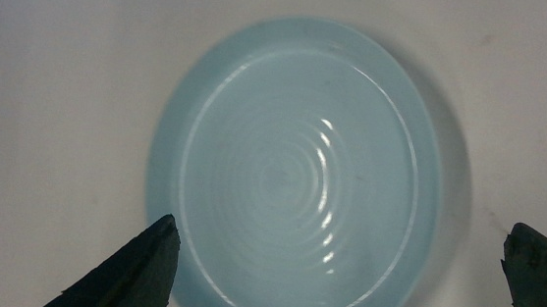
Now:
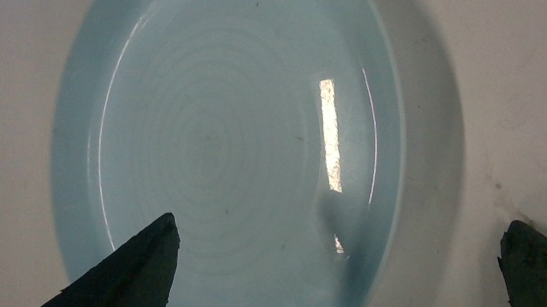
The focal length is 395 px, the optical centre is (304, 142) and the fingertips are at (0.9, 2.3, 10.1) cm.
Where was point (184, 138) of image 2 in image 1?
[262, 171]
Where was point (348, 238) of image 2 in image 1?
[394, 245]
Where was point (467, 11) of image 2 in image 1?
[474, 105]
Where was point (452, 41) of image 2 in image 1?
[464, 122]
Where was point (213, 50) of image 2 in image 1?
[289, 110]
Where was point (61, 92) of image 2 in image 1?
[153, 130]
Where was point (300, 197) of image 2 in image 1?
[358, 217]
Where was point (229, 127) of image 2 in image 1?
[301, 165]
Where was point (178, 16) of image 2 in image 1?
[260, 82]
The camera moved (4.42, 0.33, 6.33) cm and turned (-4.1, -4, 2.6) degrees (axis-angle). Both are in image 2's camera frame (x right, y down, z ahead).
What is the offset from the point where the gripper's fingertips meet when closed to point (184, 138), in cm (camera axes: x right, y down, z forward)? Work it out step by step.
Match in image 1: (262, 171)
Lens distortion: small
Without the rotation = (262, 171) rotated by (4.1, 4, -2.6) degrees = (291, 144)
Disparity in x = 291 − 184 = 107 px
Pixels from centre = 291 − 304 = -13 px
Depth = (focal length × move right − pixels from centre × move ahead) / disparity = (395 × 4.42 − (-13) × 6.33) / 107 = (1745.9 − (-82.29)) / 107 = 1828.19 / 107 = 17.1 cm
Right of the camera = (x − centre x) × depth / focal length = (184 − 304) × 17.1 / 395 = -5.2 cm
Down from the camera = (y − centre y) × depth / focal length = (138 − 142) × 17.1 / 395 = -0.2 cm
Offset = (right, down, depth) − fingertips = (-5.2, -0.2, 17.1) − (0.9, 2.3, 10.1) = (-6.1, -2.5, 7.0) cm
Is that point where the fingertips would close? no
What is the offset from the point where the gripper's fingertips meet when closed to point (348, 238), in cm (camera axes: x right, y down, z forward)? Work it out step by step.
Match in image 1: (394, 245)
Lens distortion: small
Without the rotation = (394, 245) rotated by (4.1, 4, -2.6) degrees = (426, 212)
Disparity in x = 426 − 348 = 78 px
Pixels from centre = 426 − 304 = 122 px
Depth = (focal length × move right − pixels from centre × move ahead) / disparity = (395 × 4.42 − 122 × 6.33) / 78 = (1745.9 − 772.26) / 78 = 973.64 / 78 = 12.5 cm
Right of the camera = (x − centre x) × depth / focal length = (348 − 304) × 12.5 / 395 = 1.4 cm
Down from the camera = (y − centre y) × depth / focal length = (238 − 142) × 12.5 / 395 = 3.0 cm
Offset = (right, down, depth) − fingertips = (1.4, 3.0, 12.5) − (0.9, 2.3, 10.1) = (0.5, 0.7, 2.4) cm
Is that point where the fingertips would close? no
